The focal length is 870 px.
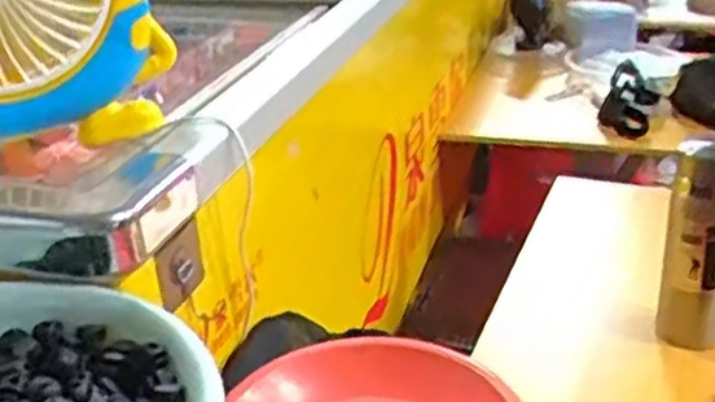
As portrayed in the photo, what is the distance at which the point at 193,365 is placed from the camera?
48.9 centimetres

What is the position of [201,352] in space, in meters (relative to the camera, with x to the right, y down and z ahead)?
(-0.088, 0.085, 0.492)

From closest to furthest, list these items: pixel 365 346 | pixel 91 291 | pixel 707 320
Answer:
pixel 91 291, pixel 365 346, pixel 707 320

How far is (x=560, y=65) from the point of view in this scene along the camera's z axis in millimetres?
2114

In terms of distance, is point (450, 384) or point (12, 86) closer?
point (450, 384)

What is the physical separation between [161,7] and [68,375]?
117.9 centimetres

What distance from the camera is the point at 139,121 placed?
0.757m

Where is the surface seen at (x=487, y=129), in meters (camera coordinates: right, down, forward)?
(0.320, -0.177, 2.149)

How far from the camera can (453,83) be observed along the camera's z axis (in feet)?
6.937

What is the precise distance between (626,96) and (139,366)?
1458 millimetres

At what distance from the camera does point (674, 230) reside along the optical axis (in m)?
1.003

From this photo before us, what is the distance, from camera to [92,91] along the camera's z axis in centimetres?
72.5

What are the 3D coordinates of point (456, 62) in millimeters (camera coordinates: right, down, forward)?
(236, -329, 2089)

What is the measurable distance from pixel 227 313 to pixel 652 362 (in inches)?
20.54

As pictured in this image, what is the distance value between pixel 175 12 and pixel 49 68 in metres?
0.895

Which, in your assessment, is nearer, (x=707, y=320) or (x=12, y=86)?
(x=12, y=86)

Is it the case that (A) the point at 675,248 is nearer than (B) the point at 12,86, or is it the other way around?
(B) the point at 12,86

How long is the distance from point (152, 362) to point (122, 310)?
6.2 centimetres

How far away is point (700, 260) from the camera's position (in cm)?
96.9

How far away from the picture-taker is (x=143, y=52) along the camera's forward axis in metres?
0.743

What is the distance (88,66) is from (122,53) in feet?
0.098

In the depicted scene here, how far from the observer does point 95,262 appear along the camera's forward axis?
22.62 inches

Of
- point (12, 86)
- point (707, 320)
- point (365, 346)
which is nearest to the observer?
point (365, 346)
